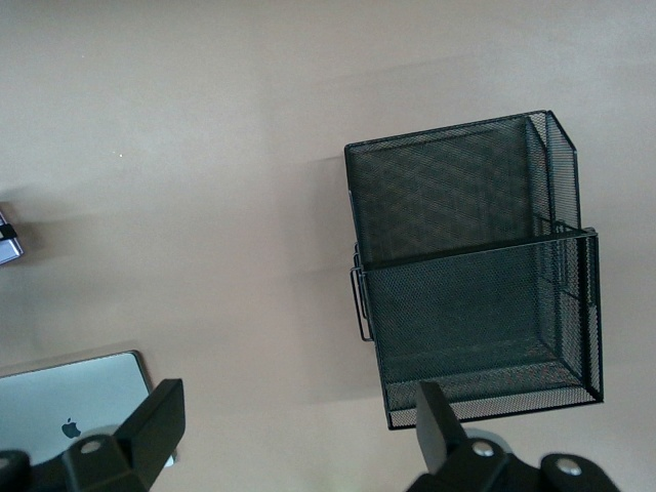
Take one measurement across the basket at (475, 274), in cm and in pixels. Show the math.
Actual size: about 37.0 cm
Edges: (454, 126), (497, 416)
Size in the image = sqrt((497 - 454)^2 + (416 - 126)^2) = 293 px
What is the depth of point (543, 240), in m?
0.41
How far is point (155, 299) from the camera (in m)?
0.60
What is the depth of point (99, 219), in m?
0.58
